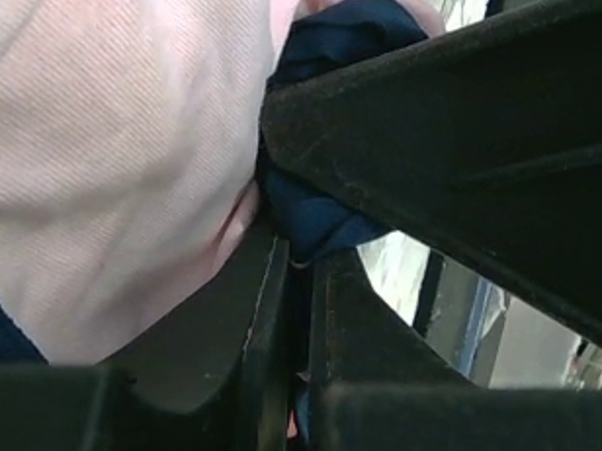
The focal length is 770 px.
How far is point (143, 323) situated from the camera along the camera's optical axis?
0.132 m

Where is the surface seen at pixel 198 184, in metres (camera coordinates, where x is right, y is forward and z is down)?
(-0.016, 0.124, -0.007)

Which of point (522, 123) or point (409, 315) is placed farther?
point (409, 315)

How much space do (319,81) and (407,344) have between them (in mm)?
56

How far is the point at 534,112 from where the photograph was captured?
113 mm

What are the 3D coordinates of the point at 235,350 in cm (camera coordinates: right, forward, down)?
(-0.7, 8.5, 1.3)

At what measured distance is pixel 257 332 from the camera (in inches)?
3.58

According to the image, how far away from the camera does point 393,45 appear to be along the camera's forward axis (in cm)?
13.1

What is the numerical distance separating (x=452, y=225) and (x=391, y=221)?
0.40 inches

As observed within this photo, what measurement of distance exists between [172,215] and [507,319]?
0.327 meters

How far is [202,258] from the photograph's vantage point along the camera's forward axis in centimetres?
13.8

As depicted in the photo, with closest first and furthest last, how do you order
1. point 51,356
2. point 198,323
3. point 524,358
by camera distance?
1. point 198,323
2. point 51,356
3. point 524,358

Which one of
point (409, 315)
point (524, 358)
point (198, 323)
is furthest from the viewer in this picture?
point (524, 358)

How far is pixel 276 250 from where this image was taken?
0.123 metres

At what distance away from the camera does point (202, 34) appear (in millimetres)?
111

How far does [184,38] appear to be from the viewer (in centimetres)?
10.8

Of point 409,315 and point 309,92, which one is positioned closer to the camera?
point 309,92

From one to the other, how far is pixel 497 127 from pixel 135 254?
5.9 cm

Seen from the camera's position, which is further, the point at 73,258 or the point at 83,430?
the point at 73,258

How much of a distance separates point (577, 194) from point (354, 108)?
38mm

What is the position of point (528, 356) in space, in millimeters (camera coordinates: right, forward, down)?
(154, 521, 88)

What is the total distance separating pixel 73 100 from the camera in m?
0.093
